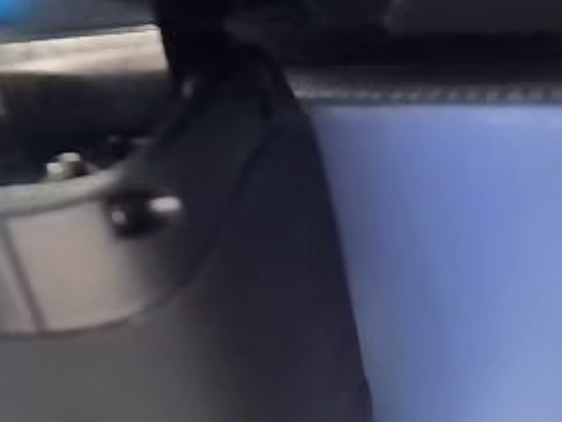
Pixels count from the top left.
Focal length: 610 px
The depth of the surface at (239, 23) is 6.5cm.
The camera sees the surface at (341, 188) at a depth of 7.6cm.
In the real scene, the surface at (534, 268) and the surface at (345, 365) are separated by 3.0cm, point to point.
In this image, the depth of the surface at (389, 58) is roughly 7.1cm.
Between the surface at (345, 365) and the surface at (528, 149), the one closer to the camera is the surface at (528, 149).
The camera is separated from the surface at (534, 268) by 6.6cm.
